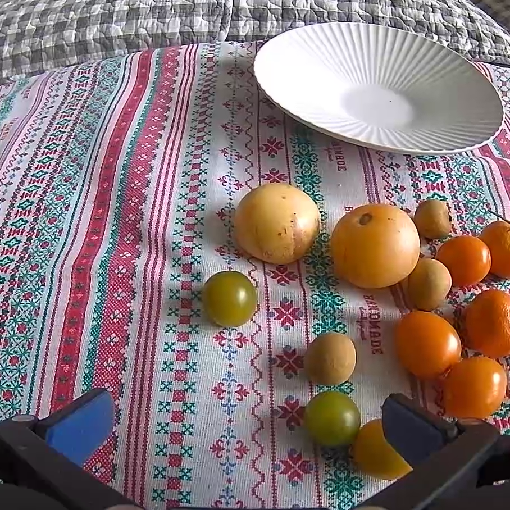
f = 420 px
(1) Set the gripper width for the yellow round fruit at (277, 218): how wide is it (cm)? Format: JSON
Solution: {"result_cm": 4.7}
(2) Width across the green tomato at (227, 295), please. I need it in cm. Format: JSON
Solution: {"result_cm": 2.8}
(3) Along the viewing direction, how far away is the patterned cloth at (40, 244) (cm)? Format: JSON
Solution: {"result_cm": 26.6}
(4) the depth at the white ribbed plate (cm)? Format: JSON
Solution: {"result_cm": 33.7}
